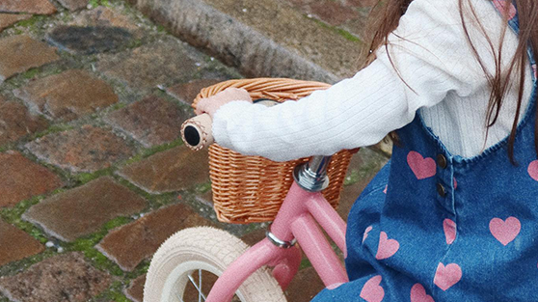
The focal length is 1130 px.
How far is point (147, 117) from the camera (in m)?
3.771
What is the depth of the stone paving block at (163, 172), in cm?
357.8
